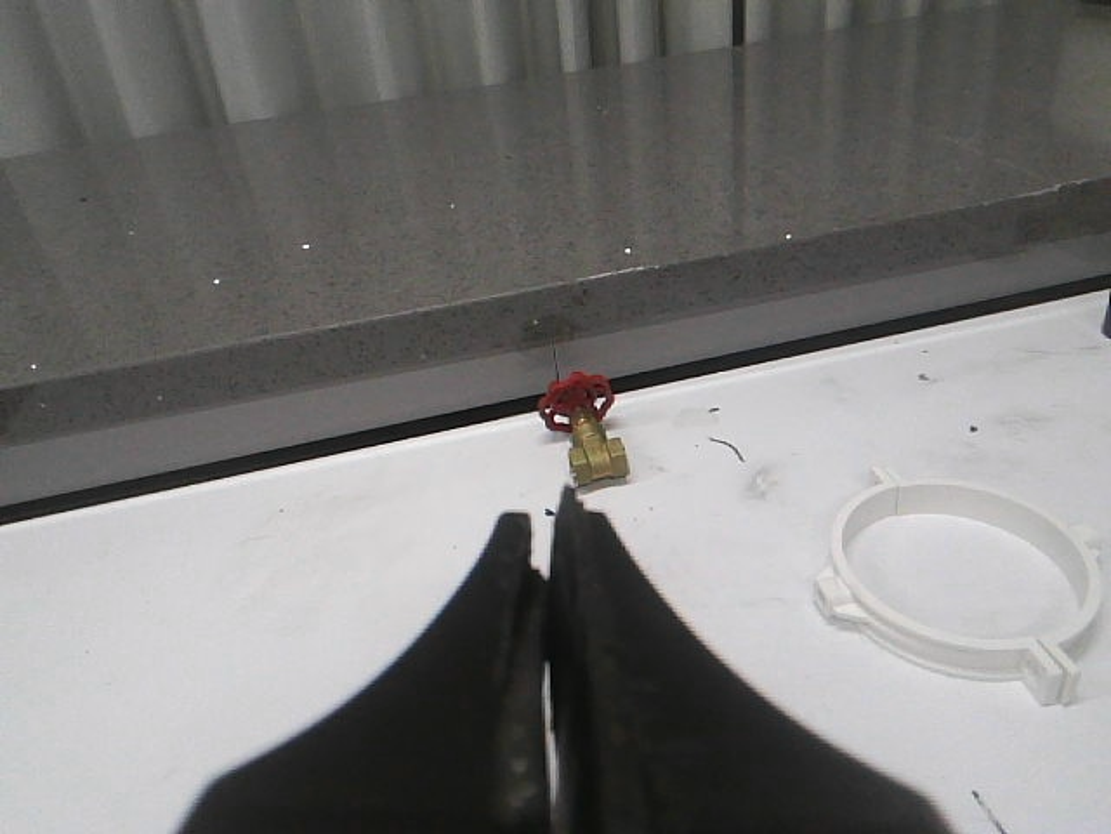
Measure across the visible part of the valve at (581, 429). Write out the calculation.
Physical size ≈ 7.0 cm
Edges: (570, 376), (592, 480)
Apparent size = √((592 - 570)² + (480 - 376)²) = 106 px
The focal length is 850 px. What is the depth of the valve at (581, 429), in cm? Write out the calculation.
Depth = focal length × physical size / apparent size = 850 × 7.0 / 106 = 56.1 cm
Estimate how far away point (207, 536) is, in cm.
53.2
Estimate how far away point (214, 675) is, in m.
0.44
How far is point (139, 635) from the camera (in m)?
0.47
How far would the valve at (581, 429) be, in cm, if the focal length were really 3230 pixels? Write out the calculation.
Depth = focal length × physical size / apparent size = 3230 × 7.0 / 106 = 213.3 cm
